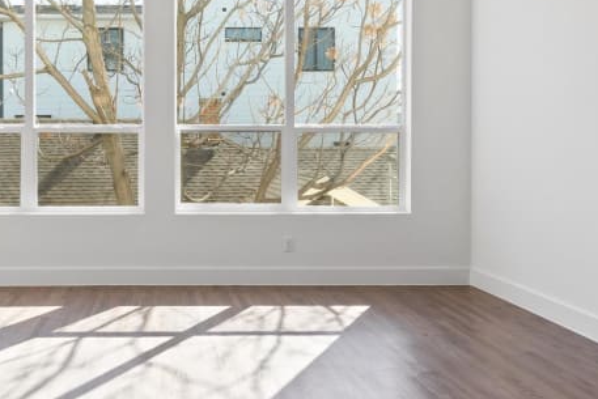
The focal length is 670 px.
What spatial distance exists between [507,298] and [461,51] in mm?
1969

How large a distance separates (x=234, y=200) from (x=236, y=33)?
140 centimetres

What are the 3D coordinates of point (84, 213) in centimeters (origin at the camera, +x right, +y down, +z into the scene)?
(-176, 13, 526)

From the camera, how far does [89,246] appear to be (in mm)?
5256

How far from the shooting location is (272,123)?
18.4ft

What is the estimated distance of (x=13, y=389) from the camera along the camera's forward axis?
9.93 ft

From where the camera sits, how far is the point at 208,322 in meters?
4.39

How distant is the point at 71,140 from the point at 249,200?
1.57 m

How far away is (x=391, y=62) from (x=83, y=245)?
9.81ft

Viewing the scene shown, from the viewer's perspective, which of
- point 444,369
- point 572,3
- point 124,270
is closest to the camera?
point 444,369

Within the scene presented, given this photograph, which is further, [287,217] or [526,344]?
[287,217]

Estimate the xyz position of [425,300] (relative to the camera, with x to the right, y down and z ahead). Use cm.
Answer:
(88, 72, 528)

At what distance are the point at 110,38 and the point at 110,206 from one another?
1.40 metres

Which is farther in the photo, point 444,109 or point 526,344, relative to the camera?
point 444,109

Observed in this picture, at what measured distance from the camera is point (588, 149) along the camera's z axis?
14.4 feet

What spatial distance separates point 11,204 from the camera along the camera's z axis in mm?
5205

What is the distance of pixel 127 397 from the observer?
3.06 meters

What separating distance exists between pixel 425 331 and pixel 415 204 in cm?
155

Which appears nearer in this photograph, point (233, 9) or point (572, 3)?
point (572, 3)

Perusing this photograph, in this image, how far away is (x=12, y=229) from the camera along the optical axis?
16.8 feet

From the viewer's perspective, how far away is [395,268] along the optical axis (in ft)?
18.9

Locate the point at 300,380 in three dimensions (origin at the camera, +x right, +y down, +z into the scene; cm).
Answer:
(-2, 88, 344)

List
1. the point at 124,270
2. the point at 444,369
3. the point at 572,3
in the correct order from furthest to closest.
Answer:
1. the point at 124,270
2. the point at 572,3
3. the point at 444,369
